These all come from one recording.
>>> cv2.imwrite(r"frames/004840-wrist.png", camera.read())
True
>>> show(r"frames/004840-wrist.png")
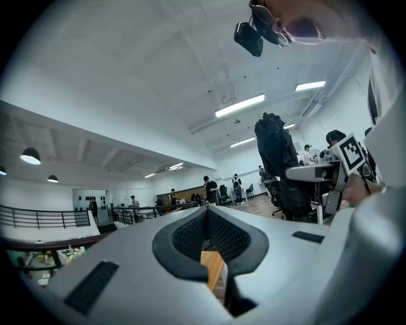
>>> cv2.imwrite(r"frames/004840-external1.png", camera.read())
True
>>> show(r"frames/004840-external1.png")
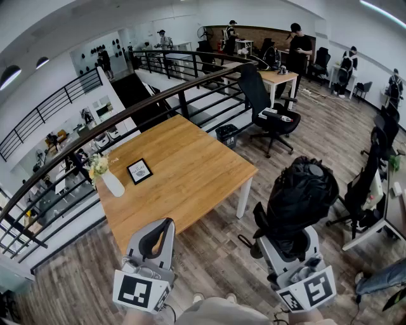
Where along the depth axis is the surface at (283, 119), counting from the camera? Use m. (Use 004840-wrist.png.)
~3.68 m

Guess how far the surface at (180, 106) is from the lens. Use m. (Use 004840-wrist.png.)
~2.46 m

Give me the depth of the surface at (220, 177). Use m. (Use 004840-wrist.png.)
~5.36 m

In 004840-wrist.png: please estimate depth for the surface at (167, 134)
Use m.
~2.16 m

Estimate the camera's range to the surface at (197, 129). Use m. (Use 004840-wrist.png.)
~3.38 m

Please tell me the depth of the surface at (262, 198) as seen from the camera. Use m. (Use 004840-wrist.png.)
~3.89 m

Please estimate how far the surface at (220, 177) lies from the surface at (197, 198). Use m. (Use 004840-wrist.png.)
~2.70 m

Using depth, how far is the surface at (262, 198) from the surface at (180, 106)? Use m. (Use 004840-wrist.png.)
~4.99 m

